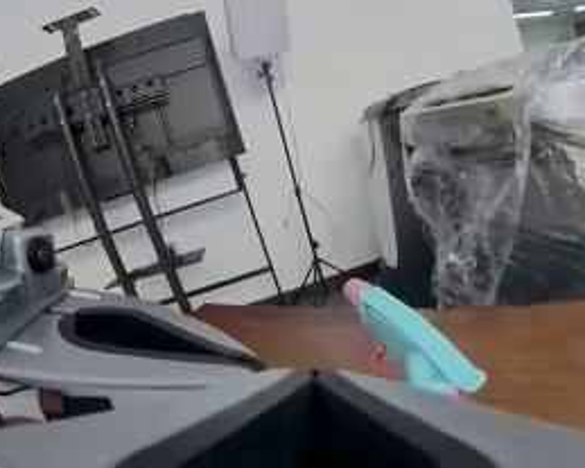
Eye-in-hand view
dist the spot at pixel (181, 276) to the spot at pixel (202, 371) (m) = 1.63
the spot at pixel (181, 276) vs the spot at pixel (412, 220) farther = spot at pixel (181, 276)
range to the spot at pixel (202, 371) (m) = 0.12
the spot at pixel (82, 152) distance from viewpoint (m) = 1.31
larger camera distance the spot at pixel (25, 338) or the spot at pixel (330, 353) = spot at pixel (330, 353)
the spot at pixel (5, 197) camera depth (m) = 1.28
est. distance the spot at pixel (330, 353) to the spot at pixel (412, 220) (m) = 1.03
